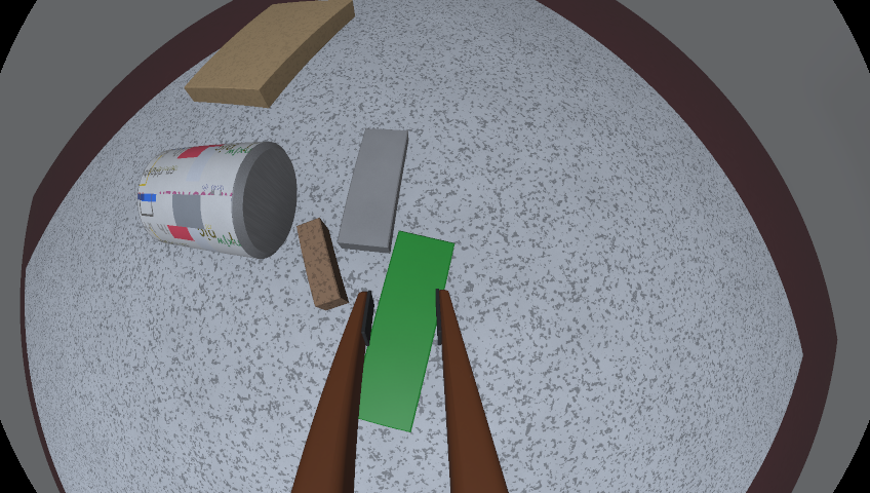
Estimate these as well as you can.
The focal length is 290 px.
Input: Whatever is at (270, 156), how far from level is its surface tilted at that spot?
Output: Roughly 90 deg.
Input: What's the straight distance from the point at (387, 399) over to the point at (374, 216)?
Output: Roughly 11.2 centimeters.
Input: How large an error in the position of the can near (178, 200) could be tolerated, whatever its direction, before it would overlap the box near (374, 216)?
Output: Roughly 4.0 centimeters.
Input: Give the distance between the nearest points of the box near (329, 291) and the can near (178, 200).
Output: Roughly 1.3 centimeters.
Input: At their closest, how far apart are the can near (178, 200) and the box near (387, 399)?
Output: Roughly 7.9 centimeters.
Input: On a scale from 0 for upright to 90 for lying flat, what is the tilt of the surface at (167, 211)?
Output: Roughly 50 deg.
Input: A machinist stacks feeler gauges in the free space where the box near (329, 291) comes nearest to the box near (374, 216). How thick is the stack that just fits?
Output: Roughly 0.5 centimeters.
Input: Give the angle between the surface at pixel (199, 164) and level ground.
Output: Roughly 6 deg.
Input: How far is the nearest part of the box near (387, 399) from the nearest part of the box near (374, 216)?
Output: Roughly 0.8 centimeters.
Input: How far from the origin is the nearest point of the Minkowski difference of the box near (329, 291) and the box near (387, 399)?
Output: Roughly 2.5 centimeters.
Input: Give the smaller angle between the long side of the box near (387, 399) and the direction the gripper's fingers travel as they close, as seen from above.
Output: Roughly 75 deg.
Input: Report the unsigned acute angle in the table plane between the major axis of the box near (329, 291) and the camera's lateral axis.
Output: Roughly 69 deg.
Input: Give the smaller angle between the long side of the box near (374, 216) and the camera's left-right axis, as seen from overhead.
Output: Roughly 85 deg.
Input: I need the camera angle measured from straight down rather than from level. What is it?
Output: Roughly 19 deg.
